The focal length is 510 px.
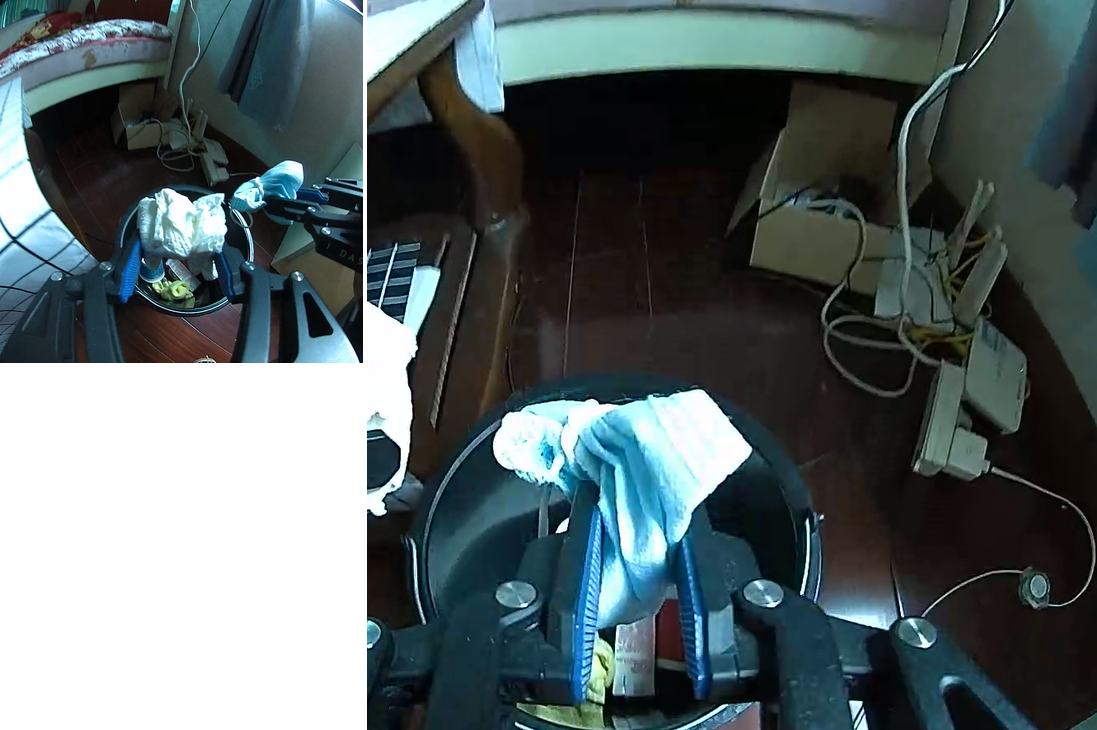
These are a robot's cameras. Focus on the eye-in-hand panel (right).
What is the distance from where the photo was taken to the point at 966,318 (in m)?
0.67

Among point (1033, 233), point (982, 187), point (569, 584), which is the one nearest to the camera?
point (569, 584)

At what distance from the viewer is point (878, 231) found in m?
0.68

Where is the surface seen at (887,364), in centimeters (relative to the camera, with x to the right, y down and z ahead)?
(21.4, -0.1, 67.2)

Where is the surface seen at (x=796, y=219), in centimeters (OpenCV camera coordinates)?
(9.5, -20.1, 68.8)

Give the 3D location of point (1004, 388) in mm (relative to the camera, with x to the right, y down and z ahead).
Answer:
(381, 32, 629)

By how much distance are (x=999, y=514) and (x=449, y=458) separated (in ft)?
1.94

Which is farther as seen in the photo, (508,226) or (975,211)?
(975,211)

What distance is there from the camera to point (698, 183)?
0.91 m

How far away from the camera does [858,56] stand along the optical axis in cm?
68.8

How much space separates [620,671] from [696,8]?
2.605 feet

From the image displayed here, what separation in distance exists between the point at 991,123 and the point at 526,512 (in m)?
0.84

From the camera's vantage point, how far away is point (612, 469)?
0.344 feet

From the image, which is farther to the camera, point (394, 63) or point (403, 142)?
point (403, 142)

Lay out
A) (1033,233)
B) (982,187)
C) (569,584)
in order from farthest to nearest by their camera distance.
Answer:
(982,187) > (1033,233) > (569,584)

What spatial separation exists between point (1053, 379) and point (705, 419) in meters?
0.71

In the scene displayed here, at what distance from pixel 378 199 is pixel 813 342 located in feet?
2.37

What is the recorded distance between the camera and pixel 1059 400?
2.010ft

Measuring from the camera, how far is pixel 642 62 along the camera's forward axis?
0.64 m

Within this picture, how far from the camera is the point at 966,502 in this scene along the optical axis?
1.826 feet

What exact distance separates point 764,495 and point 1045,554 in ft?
1.49

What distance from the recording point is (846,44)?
668 mm

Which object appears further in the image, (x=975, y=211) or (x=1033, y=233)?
(x=975, y=211)
